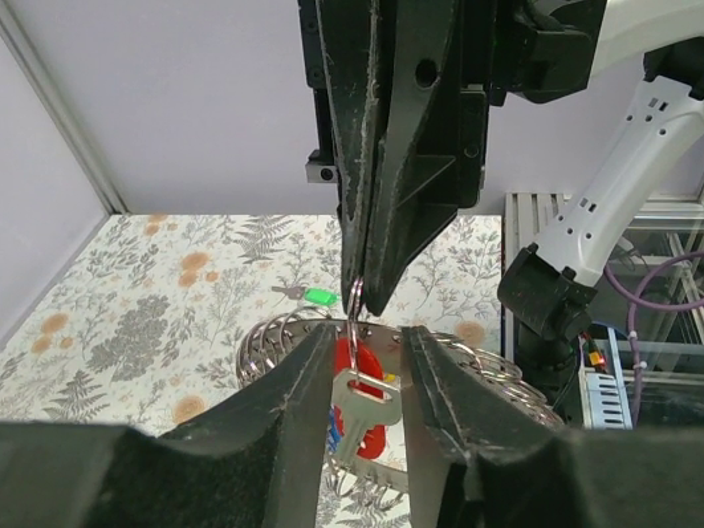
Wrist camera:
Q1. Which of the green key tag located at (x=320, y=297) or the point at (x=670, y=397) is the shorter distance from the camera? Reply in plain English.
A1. Looks like the green key tag located at (x=320, y=297).

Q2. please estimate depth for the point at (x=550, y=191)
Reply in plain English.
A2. Looks like 81.8 cm.

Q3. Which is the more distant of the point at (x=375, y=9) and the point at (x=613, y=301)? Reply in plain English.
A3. The point at (x=613, y=301), it's more distant.

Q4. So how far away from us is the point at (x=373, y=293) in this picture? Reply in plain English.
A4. Looks like 15.8 cm.

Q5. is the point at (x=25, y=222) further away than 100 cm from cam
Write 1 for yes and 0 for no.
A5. 0

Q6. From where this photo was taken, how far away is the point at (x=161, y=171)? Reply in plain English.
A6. Maybe 94.5 cm.

